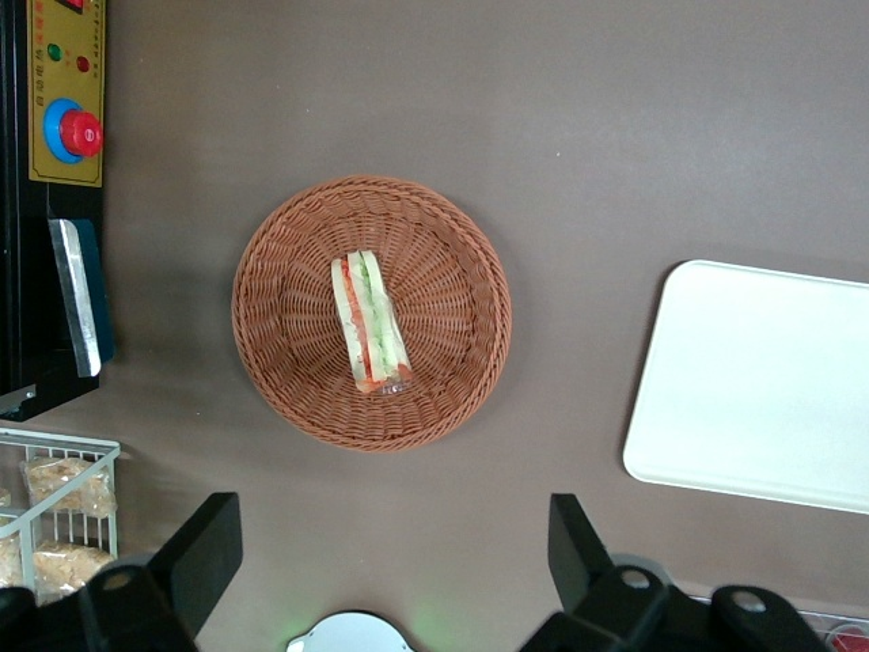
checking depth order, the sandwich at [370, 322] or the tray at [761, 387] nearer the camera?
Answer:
sandwich
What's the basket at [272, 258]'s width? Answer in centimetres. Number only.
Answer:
29.2
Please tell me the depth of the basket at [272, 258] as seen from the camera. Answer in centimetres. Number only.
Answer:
56.0
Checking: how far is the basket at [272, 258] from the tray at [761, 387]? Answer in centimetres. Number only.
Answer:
56.3
